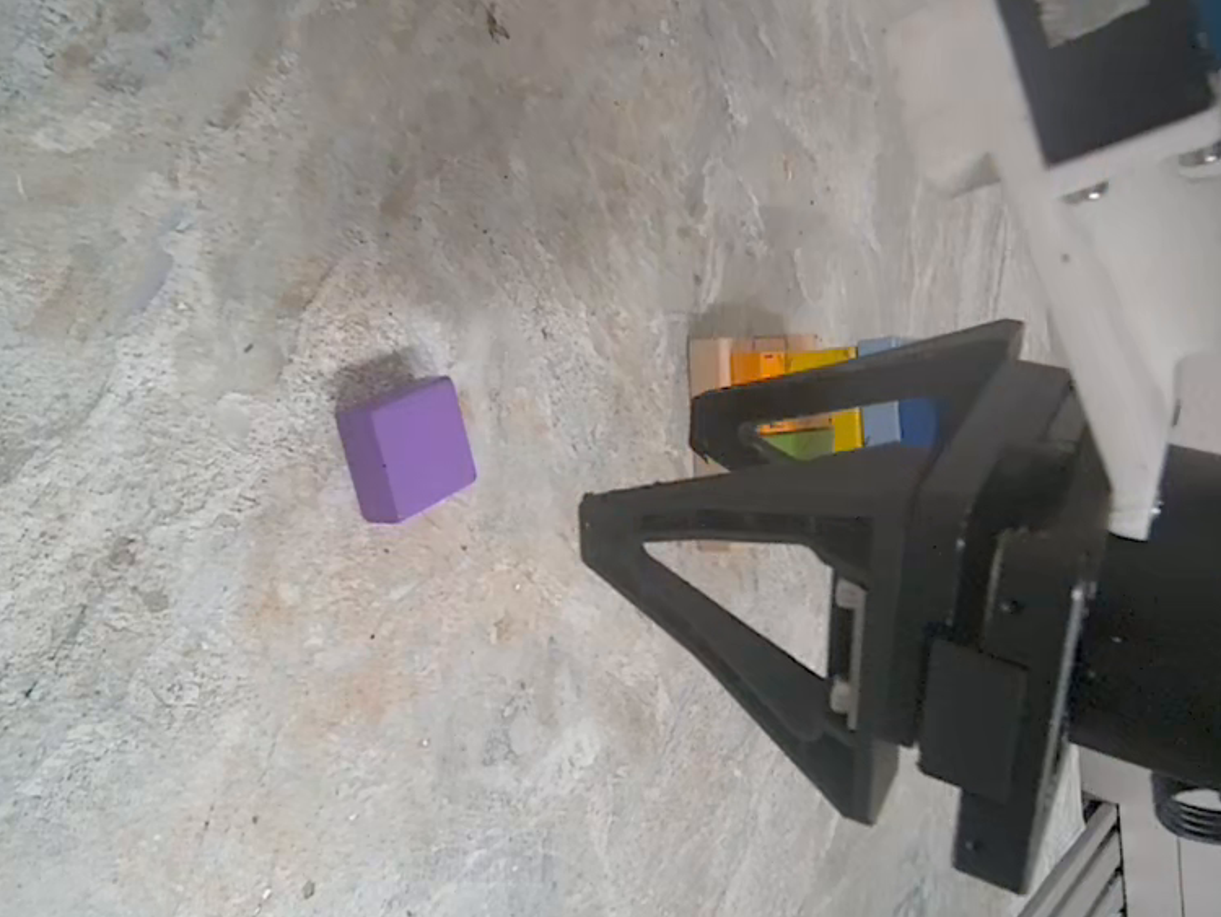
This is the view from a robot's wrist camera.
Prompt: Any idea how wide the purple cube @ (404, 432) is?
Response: approximately 0.033 m

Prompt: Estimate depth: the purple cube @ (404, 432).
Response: approximately 0.288 m

